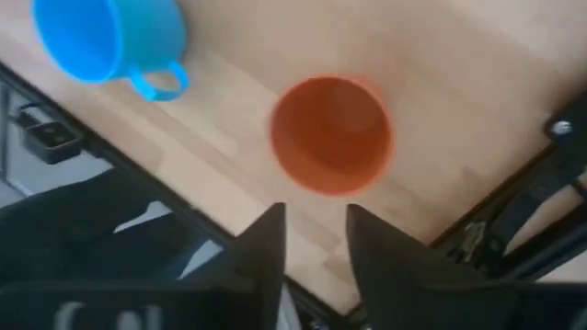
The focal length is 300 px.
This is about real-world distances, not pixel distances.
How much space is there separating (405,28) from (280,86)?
11.4 cm

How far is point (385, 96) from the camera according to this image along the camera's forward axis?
0.822ft

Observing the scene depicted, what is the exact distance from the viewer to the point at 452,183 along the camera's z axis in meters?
0.26

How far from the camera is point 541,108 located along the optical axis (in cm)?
21.8

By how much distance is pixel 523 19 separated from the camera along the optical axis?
20.3 centimetres

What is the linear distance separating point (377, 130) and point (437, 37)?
0.268 feet

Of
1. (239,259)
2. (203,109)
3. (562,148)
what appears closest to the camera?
(239,259)

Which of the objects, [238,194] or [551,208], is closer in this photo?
[551,208]

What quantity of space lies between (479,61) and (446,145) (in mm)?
68

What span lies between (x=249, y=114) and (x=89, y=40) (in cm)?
14.7

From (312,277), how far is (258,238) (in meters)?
0.30

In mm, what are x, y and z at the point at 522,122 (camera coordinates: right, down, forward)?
(174, -32, 225)

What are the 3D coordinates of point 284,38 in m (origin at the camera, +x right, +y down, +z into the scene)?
(-0.008, -0.110, 0.259)

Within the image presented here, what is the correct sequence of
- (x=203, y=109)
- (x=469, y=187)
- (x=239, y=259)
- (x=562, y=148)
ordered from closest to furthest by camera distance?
1. (x=239, y=259)
2. (x=562, y=148)
3. (x=469, y=187)
4. (x=203, y=109)

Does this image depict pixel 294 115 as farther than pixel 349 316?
No

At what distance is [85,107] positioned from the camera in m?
0.37

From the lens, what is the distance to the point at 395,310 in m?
0.07

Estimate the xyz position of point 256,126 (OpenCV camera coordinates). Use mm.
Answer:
(-37, -39, 300)

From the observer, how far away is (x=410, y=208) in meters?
0.28

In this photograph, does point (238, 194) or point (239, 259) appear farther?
point (238, 194)

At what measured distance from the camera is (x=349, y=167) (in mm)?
210

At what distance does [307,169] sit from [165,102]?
210mm

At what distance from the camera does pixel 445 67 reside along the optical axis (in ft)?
0.75
